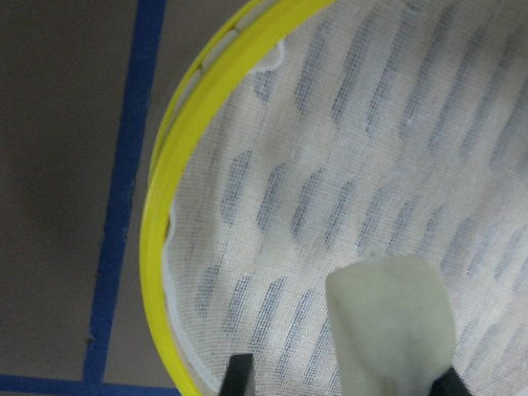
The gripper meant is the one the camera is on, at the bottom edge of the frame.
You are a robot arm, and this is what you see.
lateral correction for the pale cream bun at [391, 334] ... right
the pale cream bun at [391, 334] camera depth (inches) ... 6
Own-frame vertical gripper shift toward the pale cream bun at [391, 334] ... up
